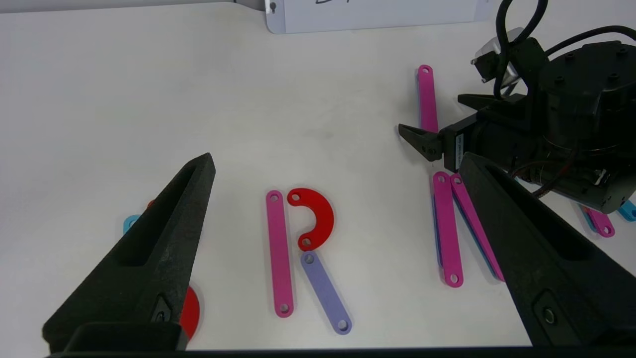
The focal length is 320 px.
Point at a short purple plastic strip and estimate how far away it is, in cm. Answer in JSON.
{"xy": [314, 270], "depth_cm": 32.5}
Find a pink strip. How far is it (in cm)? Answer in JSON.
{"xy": [279, 250], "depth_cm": 32.8}
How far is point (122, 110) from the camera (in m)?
0.378
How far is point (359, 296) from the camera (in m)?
0.326
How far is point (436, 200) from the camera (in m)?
0.368
